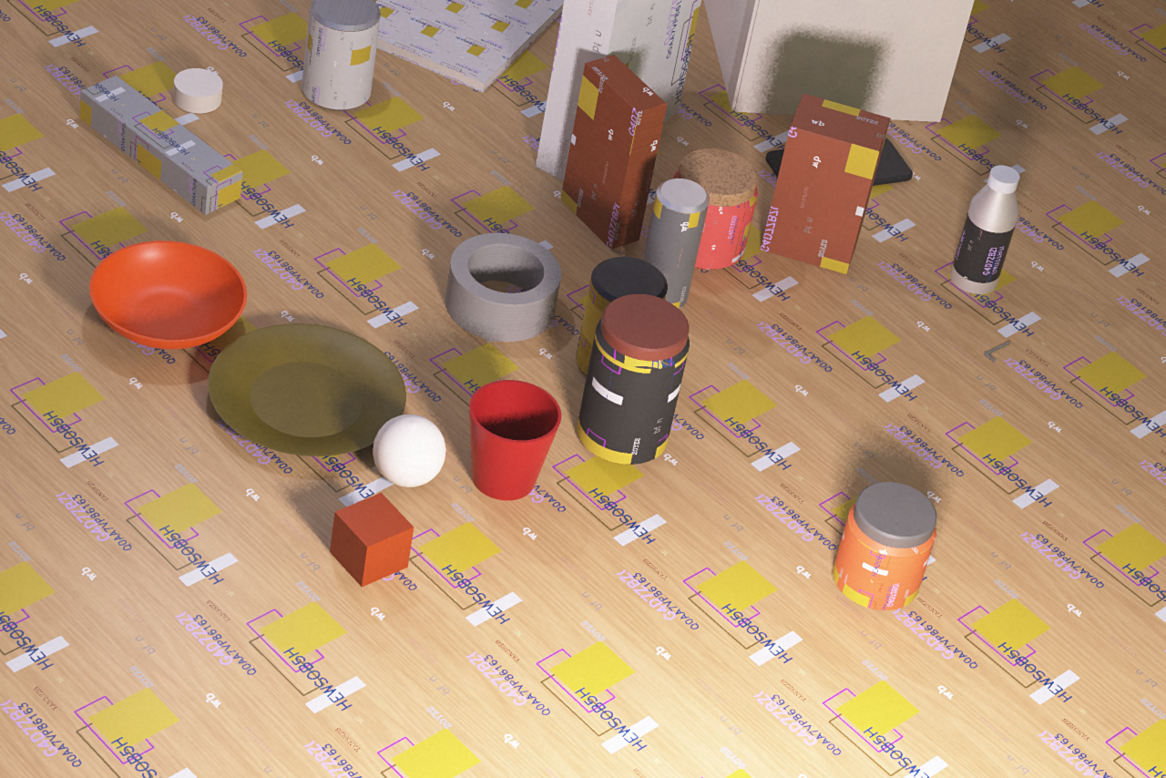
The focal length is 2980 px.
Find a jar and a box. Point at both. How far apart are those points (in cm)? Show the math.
Jar: at (633, 379), depth ≈ 273.1 cm
Box: at (160, 145), depth ≈ 300.9 cm
Gap across the image ≈ 52.9 cm
Depth gap = 300.9 - 273.1 = 27.8 cm
Distance = √(gap across the image² + depth gap²) = √(52.9² + 27.8²) = 59.8 cm
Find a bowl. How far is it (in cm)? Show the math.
Position in the image: (168, 293)
Opposite edges: (90, 294), (246, 294)
Apparent size = 246 - 90 = 156 px
Real size ≈ 14.8 cm
Distance from the camera = focal length × real size / apparent size = 2980 × 14.8 / 156 = 282.7 cm
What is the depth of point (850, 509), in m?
2.70
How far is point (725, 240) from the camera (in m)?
3.02
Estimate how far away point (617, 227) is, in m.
3.03
